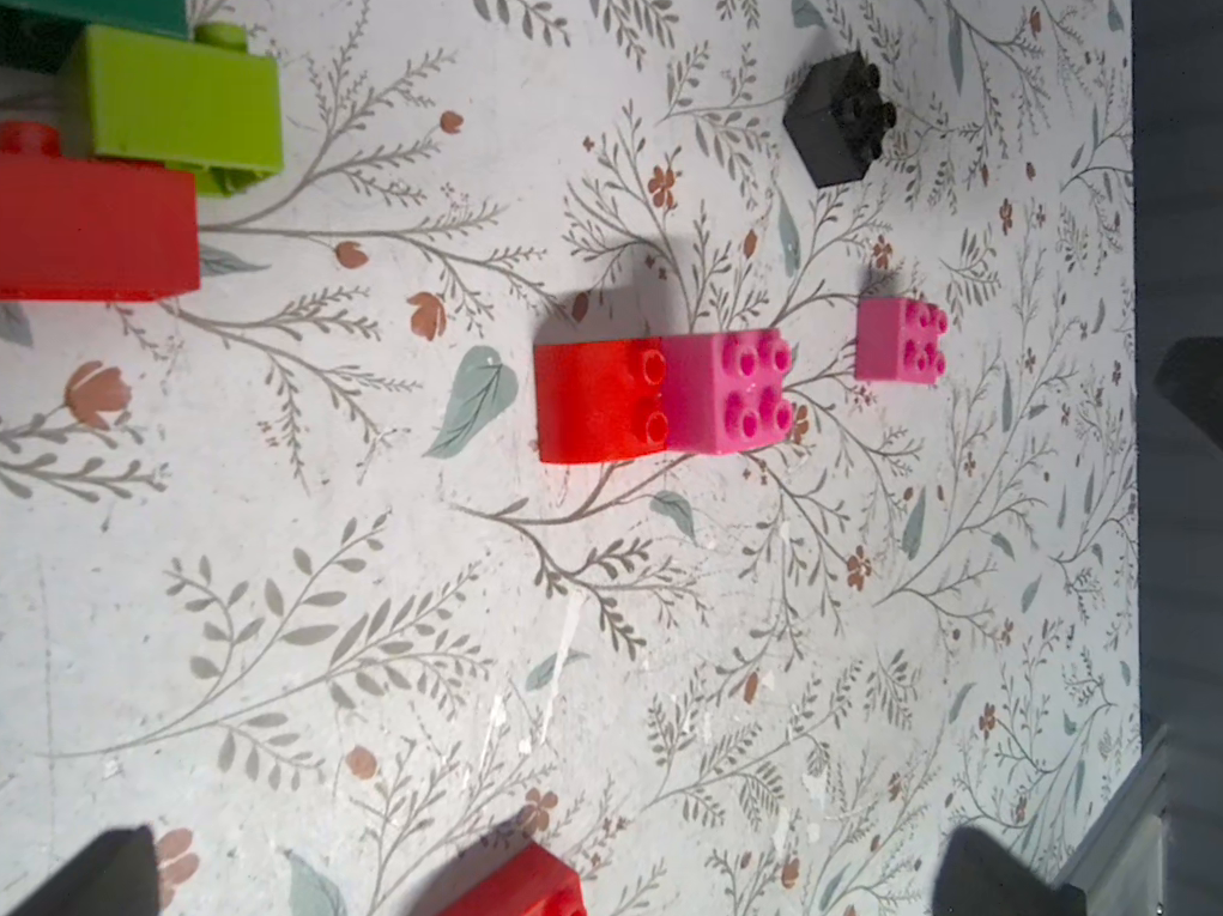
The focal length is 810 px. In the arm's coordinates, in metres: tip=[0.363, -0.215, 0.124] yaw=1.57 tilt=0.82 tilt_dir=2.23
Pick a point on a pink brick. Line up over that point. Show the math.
Pink brick: pixel (725, 370)
Going straight down, the gripper lands at: (222, 658)
Offset right in the image: about 0.121 m
Offset up in the image: about 0.060 m
Image right, in the arm's axes = (cos(yaw), sin(yaw)) = (cos(1.57), sin(1.57)) = (0.001, 1.000)
Image up, in the arm's axes = (-sin(yaw), cos(yaw)) = (-1.000, 0.001)
Move = offset right * image right + offset up * image up = 0.121 * (0.001, 1.000) + 0.060 * (-1.000, 0.001) = (-0.060, 0.121) m
Target = tip + move = (0.363, -0.215) + (-0.060, 0.121) = (0.303, -0.094) m
Length of the move = sqrt((-0.060)^2 + 0.121^2) = 0.135 m
Lined up before the move (within 0.02 m)? 0.135 >= 0.02, so no
